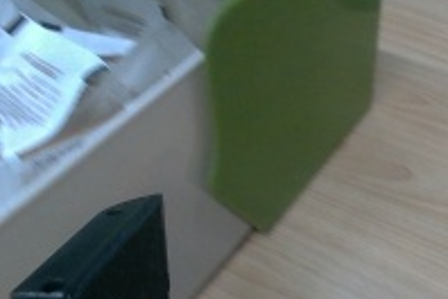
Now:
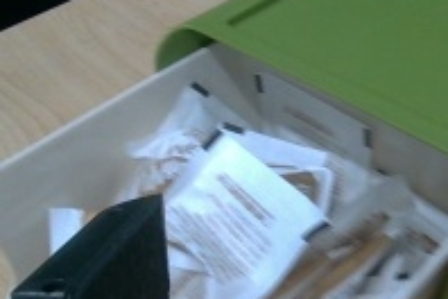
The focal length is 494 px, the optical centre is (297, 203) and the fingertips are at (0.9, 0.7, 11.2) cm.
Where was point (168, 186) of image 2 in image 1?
out of view
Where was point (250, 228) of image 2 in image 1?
[45, 86]
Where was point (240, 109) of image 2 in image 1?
[62, 14]
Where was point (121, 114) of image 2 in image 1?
out of view
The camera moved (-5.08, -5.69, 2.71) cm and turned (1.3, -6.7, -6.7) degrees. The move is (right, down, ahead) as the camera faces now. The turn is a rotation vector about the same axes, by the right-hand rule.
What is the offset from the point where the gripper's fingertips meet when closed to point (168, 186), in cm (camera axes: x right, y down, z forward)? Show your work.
Same point in image 1: out of view, so can't triangulate
Estimated depth ≈ 18.1 cm
Right of the camera = (x − centre x) × depth / focal length = (168 − 297) × 18.1 / 494 = -4.7 cm
Down from the camera = (y − centre y) × depth / focal length = (186 − 203) × 18.1 / 494 = -0.6 cm
Offset = (right, down, depth) − fingertips = (-4.7, -0.6, 18.1) − (0.9, 0.7, 11.2) = (-5.6, -1.3, 6.9) cm
Between the fingers? no
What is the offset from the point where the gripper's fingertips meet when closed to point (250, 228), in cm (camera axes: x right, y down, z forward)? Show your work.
Same point in image 1: (45, 86)
Lens distortion: small
With the camera's turn undone = (45, 86) rotated by (-1.3, 6.7, 6.7) degrees = (129, 79)
Disparity in y = 79 − 228 = -149 px
Pixels from centre = 79 − 203 = -124 px
Depth = (focal length × move down − pixels from centre × move ahead) / disparity = (494 × (-5.69) − (-124) × 2.71) / (-149) = (-2810.86 − (-336.04)) / (-149) = -2474.82 / (-149) = 16.6 cm
Right of the camera = (x − centre x) × depth / focal length = (250 − 297) × 16.6 / 494 = -1.6 cm
Down from the camera = (y − centre y) × depth / focal length = (228 − 203) × 16.6 / 494 = 0.8 cm
Offset = (right, down, depth) − fingertips = (-1.6, 0.8, 16.6) − (0.9, 0.7, 11.2) = (-2.5, 0.1, 5.4) cm
Between the fingers? no
